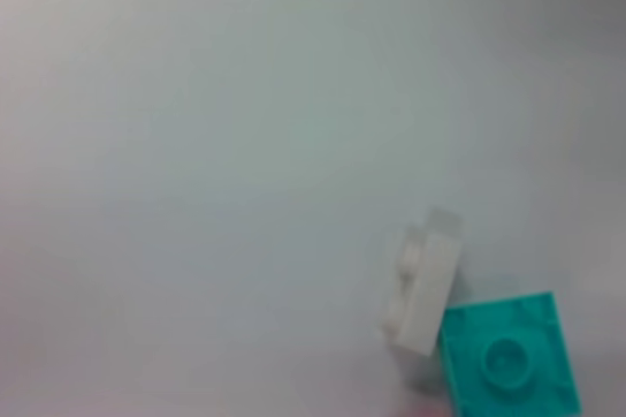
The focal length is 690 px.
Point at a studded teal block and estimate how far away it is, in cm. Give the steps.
Position in the image: (503, 348)
Endpoints: (444, 371), (566, 353)
Span in the image = √((566 - 444)² + (371 - 353)²) = 123 px
Physical span ≈ 3.2 cm
Distance from the camera = focal length × physical span / span in the image = 690 × 3.2 / 123 = 18.0 cm
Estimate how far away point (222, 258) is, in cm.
19.8
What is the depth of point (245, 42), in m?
0.215
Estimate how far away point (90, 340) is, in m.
0.192
